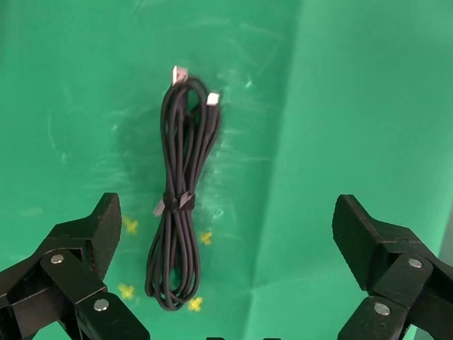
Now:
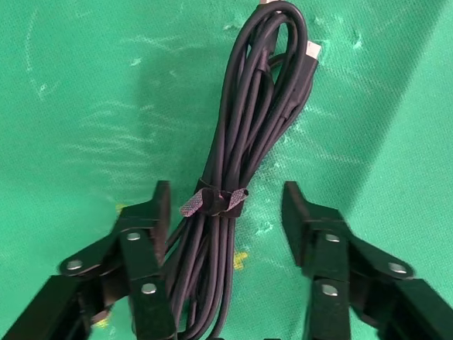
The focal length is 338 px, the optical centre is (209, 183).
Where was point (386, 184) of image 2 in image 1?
[292, 168]
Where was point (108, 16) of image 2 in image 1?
[92, 105]
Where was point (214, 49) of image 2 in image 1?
[158, 109]
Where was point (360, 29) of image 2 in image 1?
[248, 73]
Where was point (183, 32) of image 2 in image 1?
[137, 104]
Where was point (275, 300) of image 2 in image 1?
[238, 260]
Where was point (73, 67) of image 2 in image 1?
[78, 139]
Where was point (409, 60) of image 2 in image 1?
[284, 86]
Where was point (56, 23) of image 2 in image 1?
[63, 116]
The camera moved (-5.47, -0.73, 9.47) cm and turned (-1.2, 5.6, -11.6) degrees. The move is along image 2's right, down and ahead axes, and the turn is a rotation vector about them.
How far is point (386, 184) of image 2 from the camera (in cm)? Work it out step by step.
In image 1: (292, 168)
Lens distortion: small
Without the rotation = (292, 168) rotated by (1.2, -5.6, 11.6) degrees = (260, 175)
Parallax in x = 260 - 386 = -126 px
Pixels from centre = 260 - 209 = 51 px
Depth = (focal length × move right - pixels from centre × move ahead) / parallax = (338 × (-5.47) - 51 × 9.47) / (-126) = (-1848.86 - 482.97) / (-126) = -2331.83 / (-126) = 18.5 cm
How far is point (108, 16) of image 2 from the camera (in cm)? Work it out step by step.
In image 1: (92, 105)
Lens distortion: small
Without the rotation = (92, 105) rotated by (1.2, -5.6, 11.6) degrees = (73, 68)
Parallax in y = 68 - 16 = 52 px
Pixels from centre = 68 - 183 = -115 px
Depth = (focal length × move down - pixels from centre × move ahead) / parallax = (338 × (-0.73) - (-115) × 9.47) / 52 = (-246.74 - (-1089.05)) / 52 = 842.31 / 52 = 16.2 cm
